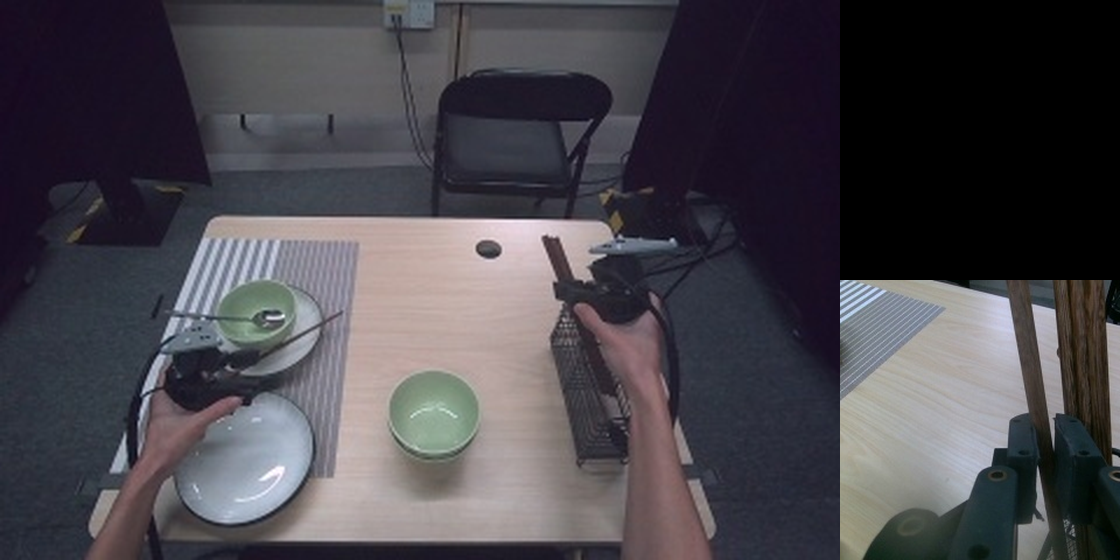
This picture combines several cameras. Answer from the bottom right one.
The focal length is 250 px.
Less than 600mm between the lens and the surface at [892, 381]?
Yes
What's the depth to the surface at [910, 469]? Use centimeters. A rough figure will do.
Looking through the camera, the surface at [910, 469] is about 29cm away.
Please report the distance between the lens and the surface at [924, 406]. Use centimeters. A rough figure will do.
The distance between the lens and the surface at [924, 406] is 34cm.
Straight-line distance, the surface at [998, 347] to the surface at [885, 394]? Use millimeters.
The surface at [998, 347] and the surface at [885, 394] are 169mm apart.
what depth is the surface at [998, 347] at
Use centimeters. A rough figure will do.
Relative to the camera, the surface at [998, 347] sits at a depth of 38cm.
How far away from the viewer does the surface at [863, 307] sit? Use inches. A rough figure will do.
The estimated depth of the surface at [863, 307] from the camera is 20in.
